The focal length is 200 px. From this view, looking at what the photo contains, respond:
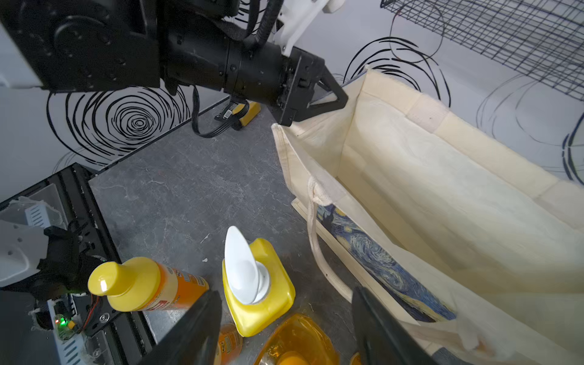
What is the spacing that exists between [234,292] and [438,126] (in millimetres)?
282

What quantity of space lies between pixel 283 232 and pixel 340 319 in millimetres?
189

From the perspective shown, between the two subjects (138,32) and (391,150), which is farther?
(391,150)

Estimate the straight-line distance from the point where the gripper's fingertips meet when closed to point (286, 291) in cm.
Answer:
12.7

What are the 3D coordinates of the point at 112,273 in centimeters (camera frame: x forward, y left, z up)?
(20.0, 17.1, -8.4)

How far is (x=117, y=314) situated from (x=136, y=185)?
27.0cm

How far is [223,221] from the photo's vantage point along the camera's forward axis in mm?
474

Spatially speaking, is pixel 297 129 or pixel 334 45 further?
pixel 334 45

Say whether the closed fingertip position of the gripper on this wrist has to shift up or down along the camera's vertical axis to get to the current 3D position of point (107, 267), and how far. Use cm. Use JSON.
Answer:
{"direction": "down", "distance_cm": 2.9}

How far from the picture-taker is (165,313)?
390 mm

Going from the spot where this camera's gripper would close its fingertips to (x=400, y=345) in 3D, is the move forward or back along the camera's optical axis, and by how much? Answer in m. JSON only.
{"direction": "back", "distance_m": 0.033}

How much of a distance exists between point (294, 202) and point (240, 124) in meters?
0.27

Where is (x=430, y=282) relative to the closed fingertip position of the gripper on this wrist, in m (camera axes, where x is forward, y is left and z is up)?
(0.088, -0.129, -0.034)

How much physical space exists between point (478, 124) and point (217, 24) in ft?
1.84

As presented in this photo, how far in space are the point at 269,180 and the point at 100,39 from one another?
0.41 metres

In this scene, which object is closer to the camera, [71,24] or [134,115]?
[71,24]

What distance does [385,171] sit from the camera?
0.33 meters

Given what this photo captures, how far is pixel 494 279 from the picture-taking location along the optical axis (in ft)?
0.91

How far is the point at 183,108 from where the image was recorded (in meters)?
0.66

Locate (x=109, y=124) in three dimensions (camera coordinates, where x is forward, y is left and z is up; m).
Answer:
(0.552, 0.479, 0.144)

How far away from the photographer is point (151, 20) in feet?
0.47

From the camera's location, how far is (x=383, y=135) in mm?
294

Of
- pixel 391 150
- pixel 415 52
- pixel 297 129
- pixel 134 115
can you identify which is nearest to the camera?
pixel 297 129

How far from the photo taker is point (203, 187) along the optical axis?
1.691 ft

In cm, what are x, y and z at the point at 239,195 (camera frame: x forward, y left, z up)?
(50.4, 11.5, -3.2)

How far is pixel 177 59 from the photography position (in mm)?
172

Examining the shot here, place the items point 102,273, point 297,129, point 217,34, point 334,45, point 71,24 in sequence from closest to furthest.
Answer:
point 71,24 → point 217,34 → point 102,273 → point 297,129 → point 334,45
